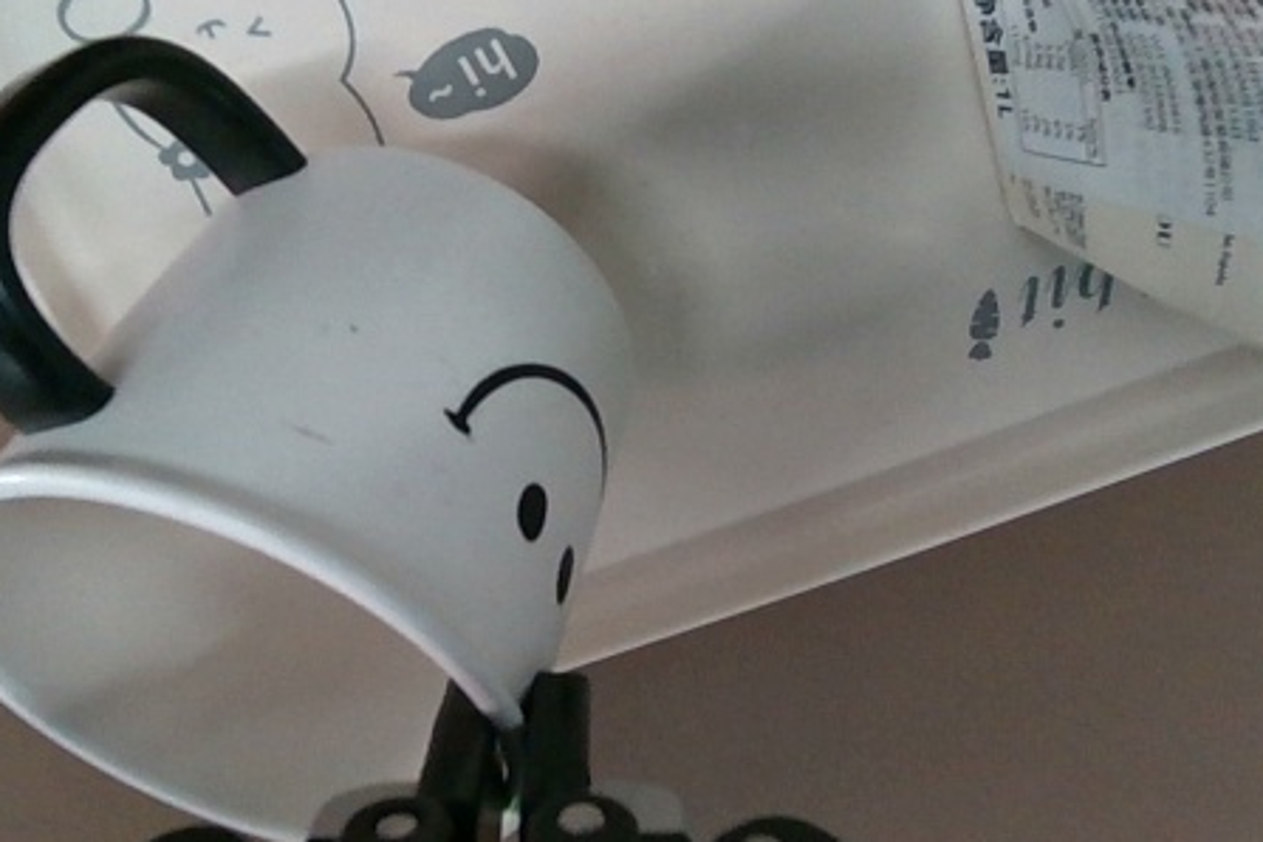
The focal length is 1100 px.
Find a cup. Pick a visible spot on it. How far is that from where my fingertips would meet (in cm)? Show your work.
Where the fingertips would meet: pixel (519, 736), depth ≈ 16.4 cm
Cup: pixel (306, 507), depth ≈ 12.7 cm
Ahead = object depth − fingertip depth = 12.7 − 16.4 = -3.7 cm
Right of the fingertips ≈ -2.2 cm
Down from the fingertips ≈ -4.1 cm
Straight-line distance = √(ahead² + right² + down²) = √((-3.7)² + (-2.2)² + (-4.1)²) = 5.9 cm
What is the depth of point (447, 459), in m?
0.14
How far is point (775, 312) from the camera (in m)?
0.25
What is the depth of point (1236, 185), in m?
0.17
